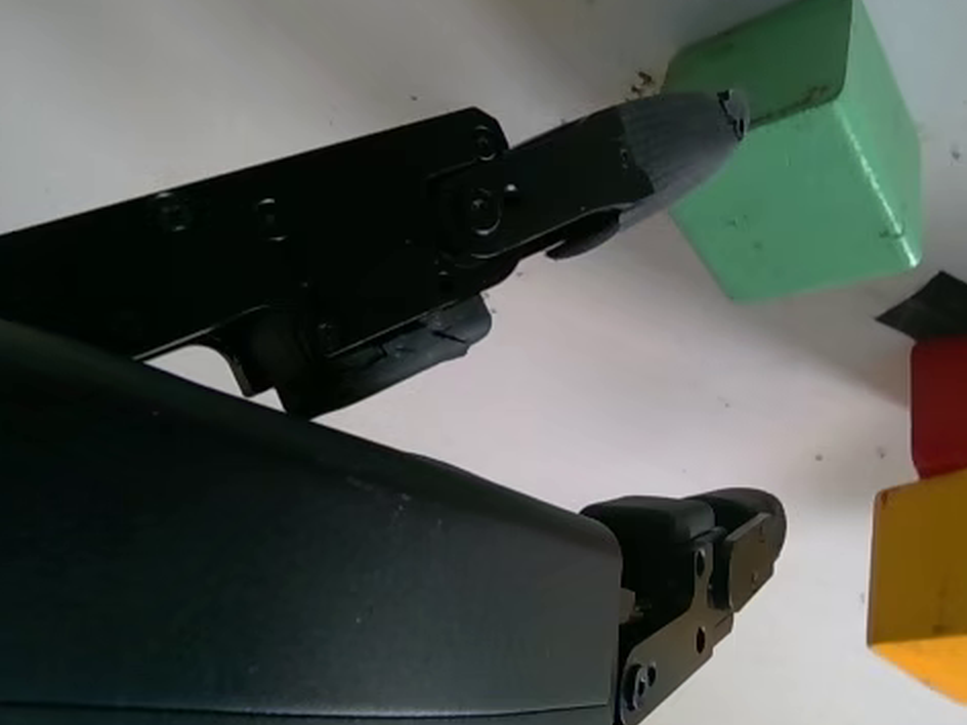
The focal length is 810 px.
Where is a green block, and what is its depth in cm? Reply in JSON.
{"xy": [812, 207], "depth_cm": 17.8}
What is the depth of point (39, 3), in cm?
25.9
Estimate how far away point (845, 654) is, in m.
0.471
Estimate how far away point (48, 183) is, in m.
0.335
